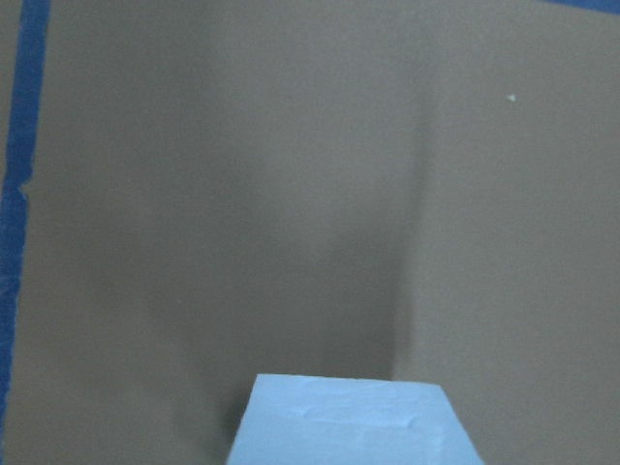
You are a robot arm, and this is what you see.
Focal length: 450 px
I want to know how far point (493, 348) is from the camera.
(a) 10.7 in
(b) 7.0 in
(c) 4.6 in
b
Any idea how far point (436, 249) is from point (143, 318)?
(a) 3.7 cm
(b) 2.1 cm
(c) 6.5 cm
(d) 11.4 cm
d
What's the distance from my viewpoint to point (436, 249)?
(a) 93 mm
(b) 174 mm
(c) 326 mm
b
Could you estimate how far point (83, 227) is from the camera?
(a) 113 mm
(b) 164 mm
b
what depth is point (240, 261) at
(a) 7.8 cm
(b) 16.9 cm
b
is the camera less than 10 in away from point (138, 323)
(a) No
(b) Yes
b
